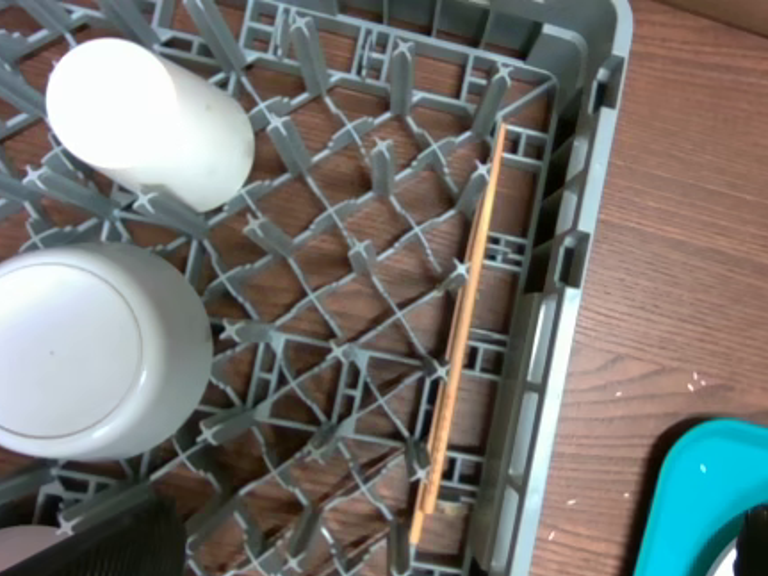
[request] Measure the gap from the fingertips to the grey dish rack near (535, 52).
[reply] That's about 338 mm.
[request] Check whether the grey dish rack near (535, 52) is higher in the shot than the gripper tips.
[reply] Yes.
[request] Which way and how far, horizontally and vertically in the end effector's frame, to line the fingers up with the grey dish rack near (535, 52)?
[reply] It's 45 mm to the right and 64 mm up.
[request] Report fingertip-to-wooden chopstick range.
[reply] Distance is 249 mm.
